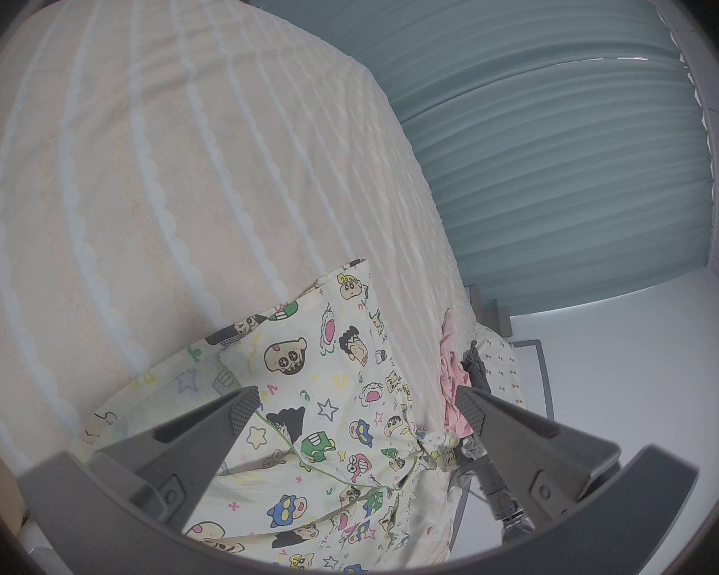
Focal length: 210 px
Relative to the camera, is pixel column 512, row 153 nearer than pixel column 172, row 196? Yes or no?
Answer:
no
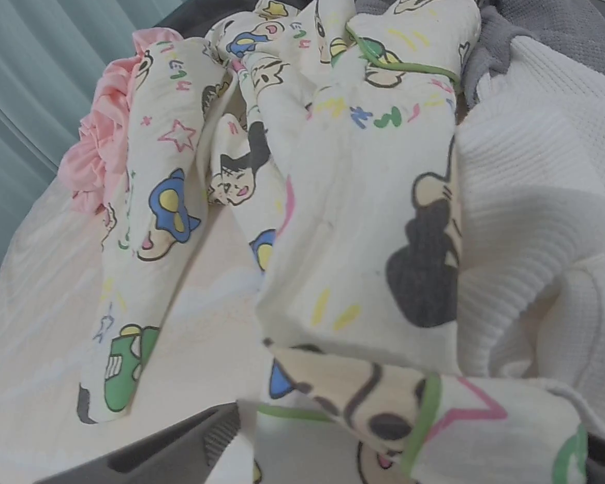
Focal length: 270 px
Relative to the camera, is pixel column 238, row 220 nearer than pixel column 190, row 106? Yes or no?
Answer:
yes
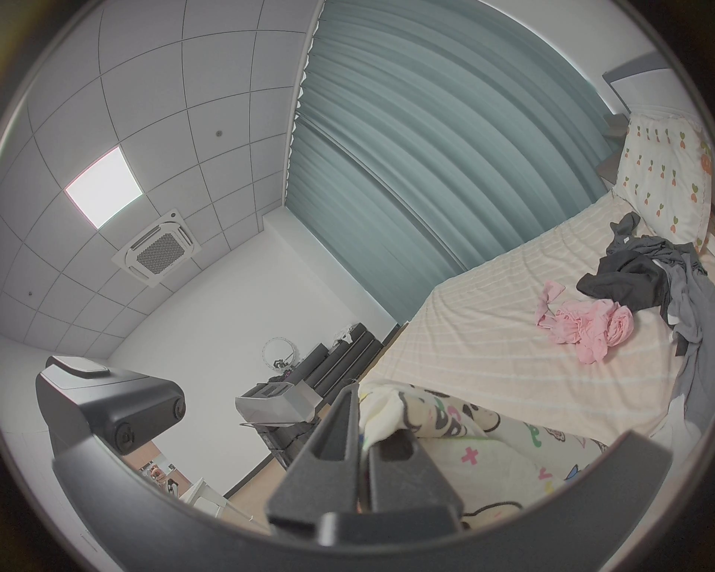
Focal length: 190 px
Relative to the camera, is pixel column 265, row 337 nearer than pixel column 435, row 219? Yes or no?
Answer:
no
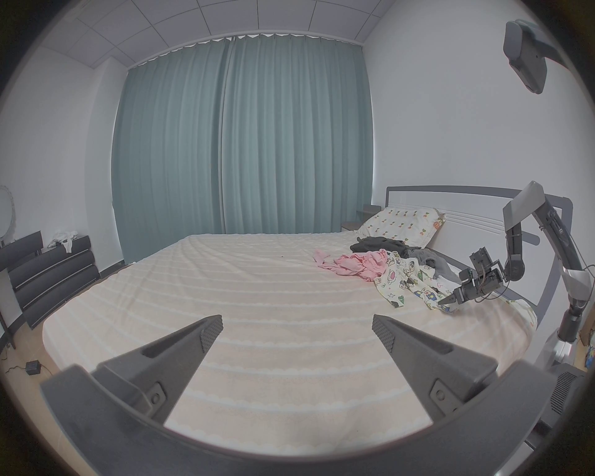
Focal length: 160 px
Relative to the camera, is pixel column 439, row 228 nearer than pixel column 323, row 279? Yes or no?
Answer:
no
